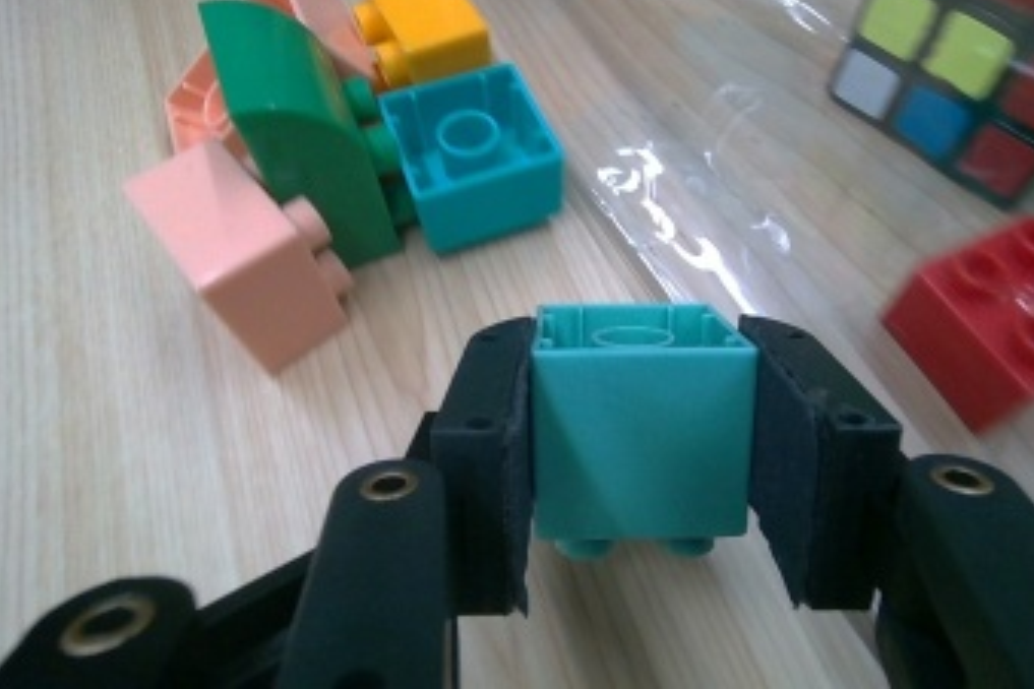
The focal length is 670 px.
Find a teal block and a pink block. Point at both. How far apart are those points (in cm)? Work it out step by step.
Teal block: pixel (639, 416), depth ≈ 8.3 cm
Pink block: pixel (245, 254), depth ≈ 11.1 cm
Offset in the image plane ≈ 6.7 cm
Depth offset = 11.1 - 8.3 = 2.8 cm
Straight-line distance = √(offset in the image plane² + depth offset²) = √(6.7² + 2.8²) = 7.3 cm
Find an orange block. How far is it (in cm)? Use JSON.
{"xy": [428, 13], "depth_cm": 14.4}
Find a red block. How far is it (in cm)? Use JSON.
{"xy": [1020, 321], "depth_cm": 11.9}
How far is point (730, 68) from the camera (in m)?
0.182
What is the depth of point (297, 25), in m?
0.128
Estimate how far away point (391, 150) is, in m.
0.134
